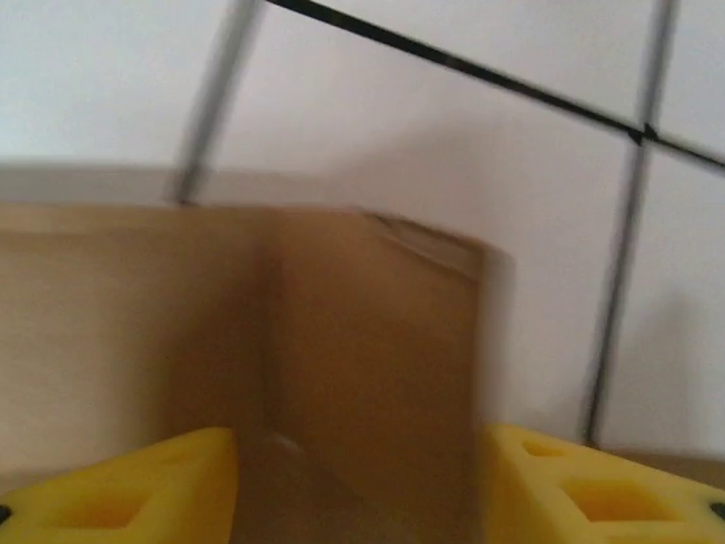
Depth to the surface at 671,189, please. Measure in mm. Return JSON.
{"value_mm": 131}
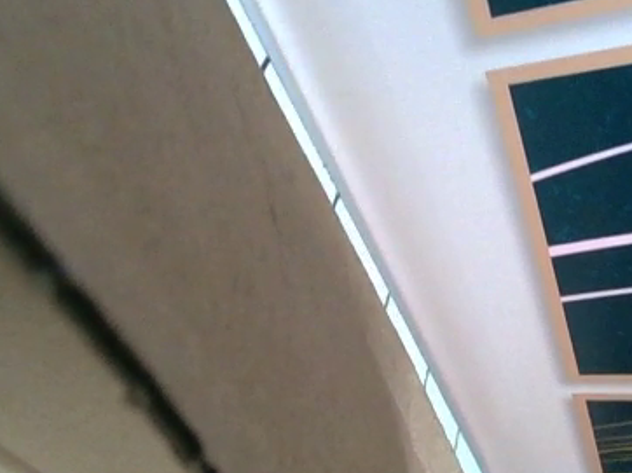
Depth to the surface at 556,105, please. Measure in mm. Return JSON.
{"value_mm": 404}
